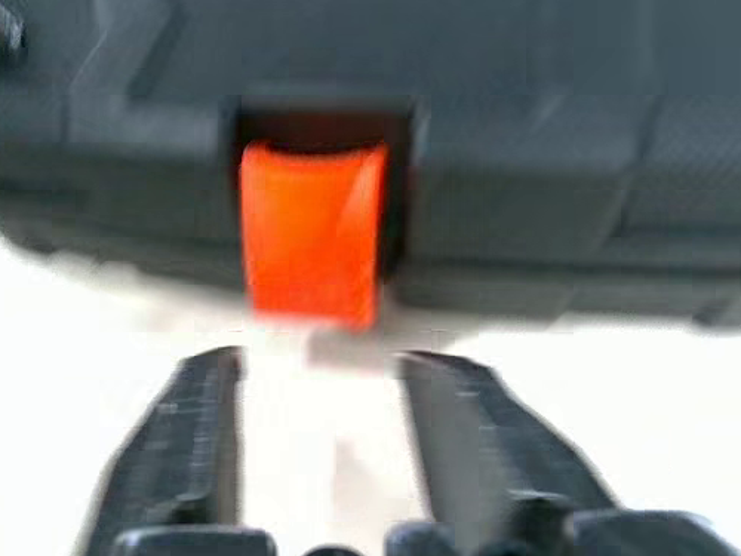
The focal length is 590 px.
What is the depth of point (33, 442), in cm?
14.8
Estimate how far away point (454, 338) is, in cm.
14.4
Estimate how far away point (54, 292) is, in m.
0.17
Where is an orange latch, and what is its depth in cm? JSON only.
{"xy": [310, 208], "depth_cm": 10.5}
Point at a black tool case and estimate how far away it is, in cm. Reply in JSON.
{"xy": [574, 141], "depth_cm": 9.9}
